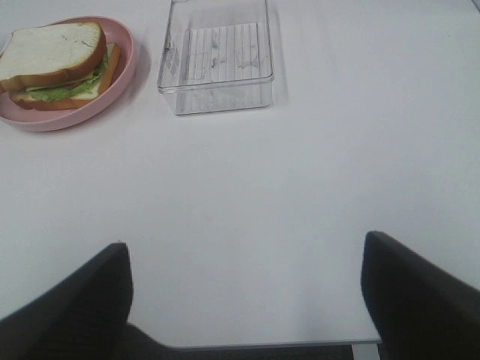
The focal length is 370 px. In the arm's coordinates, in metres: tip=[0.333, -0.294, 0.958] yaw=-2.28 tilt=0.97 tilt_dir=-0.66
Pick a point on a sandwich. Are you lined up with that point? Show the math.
Sandwich: at (56, 63)
Where the gripper would land if lowered straight down: below the image
Error right in the image ~ -0.226 m
Error up in the image ~ 0.324 m
Image right, in the arm's axes = (cos(yaw), sin(yaw)) = (cos(-2.28), sin(-2.28)) = (-0.651, -0.759)
Image up, in the arm's axes = (-sin(yaw), cos(yaw)) = (0.759, -0.651)
Move = error right * image right + error up * image up = -0.226 * (-0.651, -0.759) + 0.324 * (0.759, -0.651) = (0.393, -0.039) m
Goal = tip + move = (0.333, -0.294) + (0.393, -0.039) = (0.726, -0.333) m
Length of the move = sqrt(0.393**2 + (-0.039)**2) = 0.395 m
Lined up (within 0.02 m)? 0.395 >= 0.02, so no
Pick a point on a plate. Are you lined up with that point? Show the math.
Plate: at (124, 70)
Where the gripper would land if lowered straight down: below the image
Error right in the image ~ -0.150 m
Error up in the image ~ 0.327 m
Image right, in the arm's axes = (cos(yaw), sin(yaw)) = (cos(-2.28), sin(-2.28)) = (-0.651, -0.759)
Image up, in the arm's axes = (-sin(yaw), cos(yaw)) = (0.759, -0.651)
Move = error right * image right + error up * image up = -0.150 * (-0.651, -0.759) + 0.327 * (0.759, -0.651) = (0.346, -0.099) m
Goal = tip + move = (0.333, -0.294) + (0.346, -0.099) = (0.679, -0.393) m
Length of the move = sqrt(0.346**2 + (-0.099)**2) = 0.360 m
Lined up (within 0.02 m)? 0.360 >= 0.02, so no
